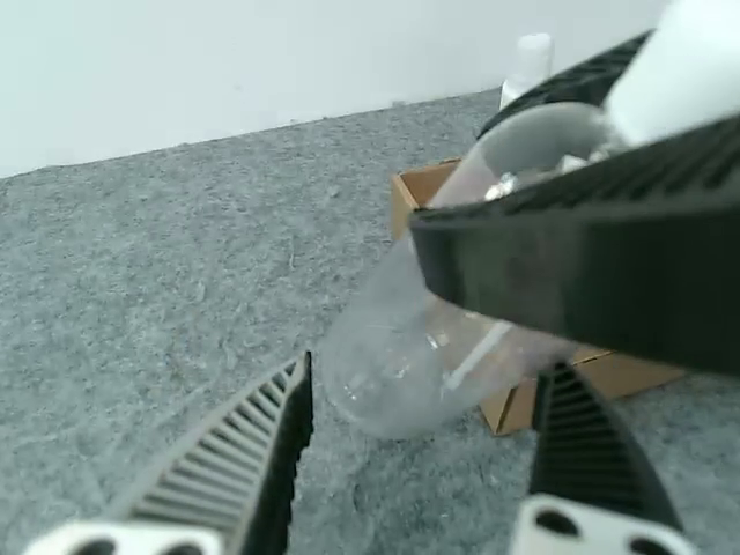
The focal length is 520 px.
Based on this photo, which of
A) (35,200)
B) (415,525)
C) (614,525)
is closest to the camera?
(614,525)

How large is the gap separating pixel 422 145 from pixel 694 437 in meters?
0.241

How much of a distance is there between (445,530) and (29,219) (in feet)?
1.027

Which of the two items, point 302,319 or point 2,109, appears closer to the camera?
point 302,319

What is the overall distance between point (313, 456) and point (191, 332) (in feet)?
0.309

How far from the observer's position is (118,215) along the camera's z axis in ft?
1.100

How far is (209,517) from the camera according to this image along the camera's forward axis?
0.253 ft

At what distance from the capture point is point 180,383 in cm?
25.0

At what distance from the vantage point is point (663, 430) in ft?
0.746

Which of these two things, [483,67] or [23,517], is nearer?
[23,517]

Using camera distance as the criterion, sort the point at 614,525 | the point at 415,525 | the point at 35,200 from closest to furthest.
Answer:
the point at 614,525
the point at 415,525
the point at 35,200

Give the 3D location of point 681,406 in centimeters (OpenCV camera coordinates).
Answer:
(13.9, 5.6, 23.4)

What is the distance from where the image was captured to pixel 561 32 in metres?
0.455

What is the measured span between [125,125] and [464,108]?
266mm

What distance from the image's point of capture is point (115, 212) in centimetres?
33.7

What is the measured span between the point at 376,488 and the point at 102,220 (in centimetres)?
24.2

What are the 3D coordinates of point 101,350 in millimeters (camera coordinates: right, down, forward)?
(-135, 35, 264)

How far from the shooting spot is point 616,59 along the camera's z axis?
0.105 meters

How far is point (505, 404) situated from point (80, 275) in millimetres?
242

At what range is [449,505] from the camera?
0.210 meters

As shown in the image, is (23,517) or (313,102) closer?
(23,517)

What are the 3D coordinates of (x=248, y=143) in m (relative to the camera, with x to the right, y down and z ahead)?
(-0.088, -0.100, 0.382)

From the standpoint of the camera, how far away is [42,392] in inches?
9.85
